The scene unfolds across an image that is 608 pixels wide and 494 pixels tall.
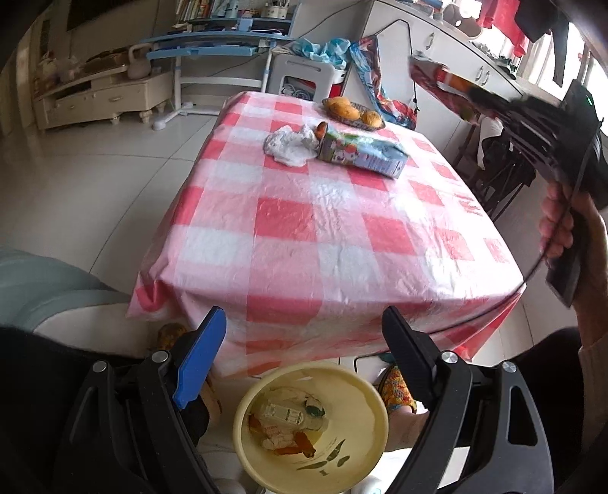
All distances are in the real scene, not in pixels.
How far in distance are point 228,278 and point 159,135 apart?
4.215 feet

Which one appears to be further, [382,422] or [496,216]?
[496,216]

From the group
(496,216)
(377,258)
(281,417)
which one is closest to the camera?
(377,258)

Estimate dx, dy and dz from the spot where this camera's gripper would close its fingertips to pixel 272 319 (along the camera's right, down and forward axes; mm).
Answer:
(-24, 23, 51)

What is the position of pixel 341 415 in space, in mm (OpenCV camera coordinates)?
(77, 332, 372)

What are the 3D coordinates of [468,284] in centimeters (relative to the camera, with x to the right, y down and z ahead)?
(18.9, 4.2, 21.5)

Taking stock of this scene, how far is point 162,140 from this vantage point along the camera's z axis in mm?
974

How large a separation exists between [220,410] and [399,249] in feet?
1.515

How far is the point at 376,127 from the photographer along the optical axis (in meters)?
0.421

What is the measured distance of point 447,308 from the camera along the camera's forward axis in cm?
20.3

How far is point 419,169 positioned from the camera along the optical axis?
1.226ft

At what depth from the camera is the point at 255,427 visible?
370 mm

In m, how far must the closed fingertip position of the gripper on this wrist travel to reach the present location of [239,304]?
0.055

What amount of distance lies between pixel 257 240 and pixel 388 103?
1.270 m

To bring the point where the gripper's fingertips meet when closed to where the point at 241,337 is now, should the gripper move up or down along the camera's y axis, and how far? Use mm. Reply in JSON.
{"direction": "down", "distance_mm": 56}

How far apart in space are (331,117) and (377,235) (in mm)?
320

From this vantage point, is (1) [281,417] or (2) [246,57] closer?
(1) [281,417]

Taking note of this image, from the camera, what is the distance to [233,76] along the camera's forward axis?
1.140m

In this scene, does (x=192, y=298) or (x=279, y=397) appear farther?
(x=279, y=397)

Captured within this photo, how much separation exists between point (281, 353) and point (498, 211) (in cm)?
146.2

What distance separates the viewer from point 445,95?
5.95 inches

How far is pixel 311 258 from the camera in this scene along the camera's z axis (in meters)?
0.188

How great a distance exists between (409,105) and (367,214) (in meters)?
1.265

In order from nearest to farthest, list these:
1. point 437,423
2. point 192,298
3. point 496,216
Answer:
point 437,423
point 192,298
point 496,216

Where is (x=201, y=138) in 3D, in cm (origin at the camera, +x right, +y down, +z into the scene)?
(-52.1, -55.9, 104.1)

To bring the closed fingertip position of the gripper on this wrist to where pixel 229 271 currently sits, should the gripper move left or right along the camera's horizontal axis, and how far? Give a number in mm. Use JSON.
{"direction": "left", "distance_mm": 52}

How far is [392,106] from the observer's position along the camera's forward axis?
1.059 metres
